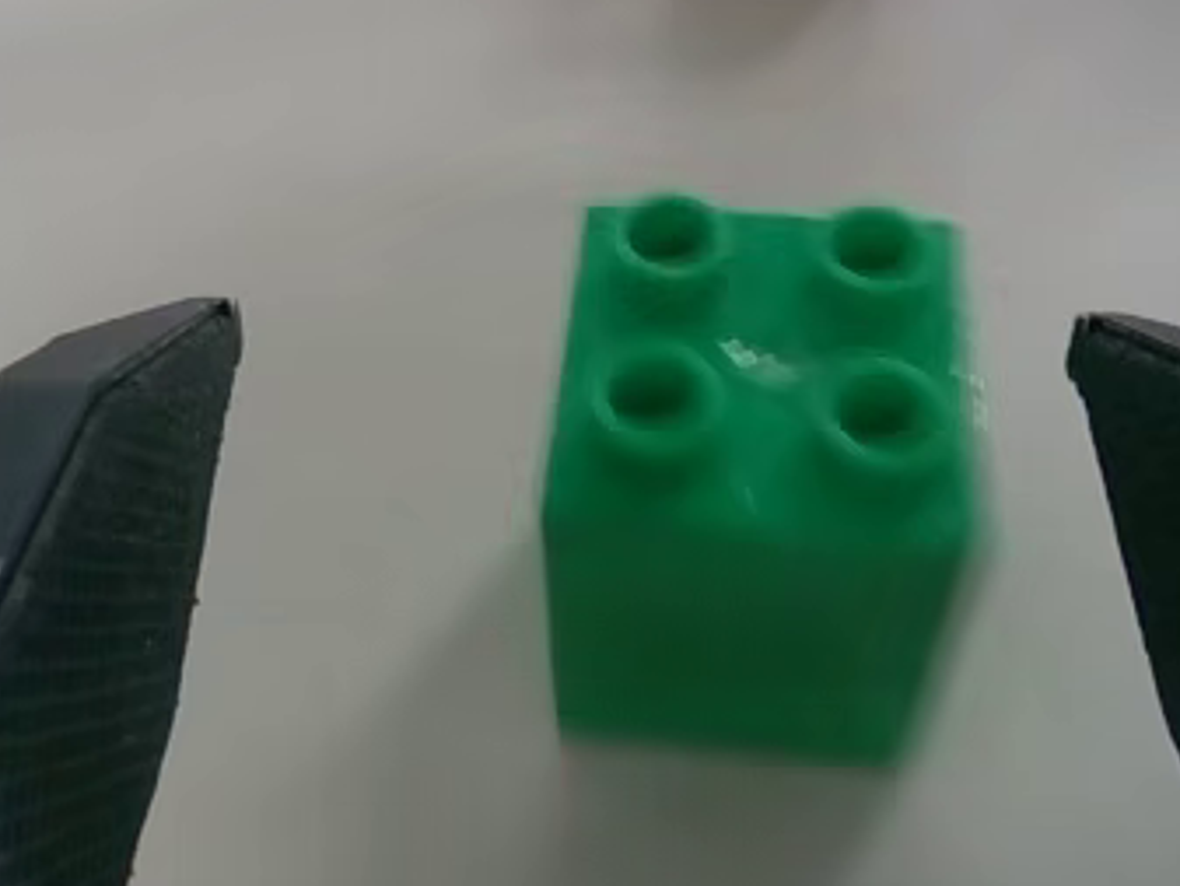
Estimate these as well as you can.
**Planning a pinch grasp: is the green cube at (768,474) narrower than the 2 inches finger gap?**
yes

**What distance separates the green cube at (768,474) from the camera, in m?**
roughly 0.099 meters

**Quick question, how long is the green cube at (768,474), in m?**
roughly 0.047 meters

